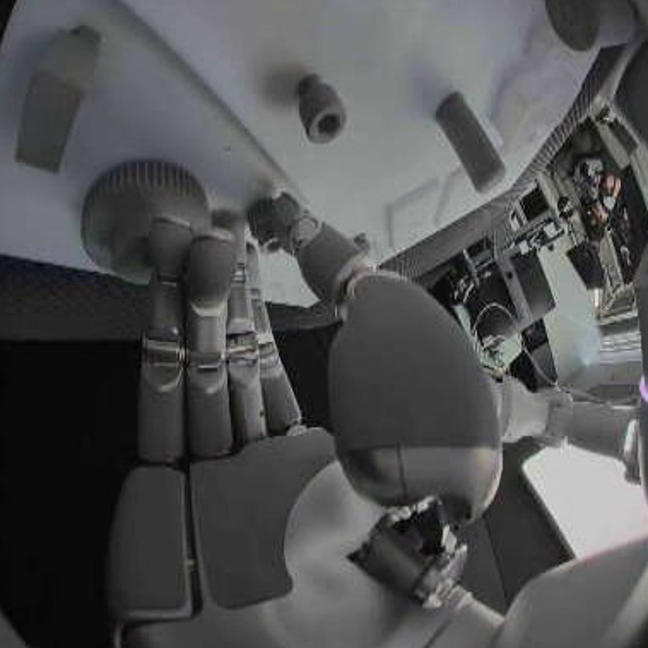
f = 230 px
Would the short bar need a longer hook than the peg to pull it in to the camera? Return JSON.
=> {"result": "yes"}
Suppose the peg were placed in the short bar's spot. Would it appear larger in the camera image than it does now? Return JSON.
=> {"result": "no"}
Quick one: tapping the peg to move it nearer the short bar. left or right side, as seen in the image? Return JSON.
=> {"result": "left"}
Swinging the camera right or left would put the short bar closer to the centre of view. Which is it? Return JSON.
=> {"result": "right"}
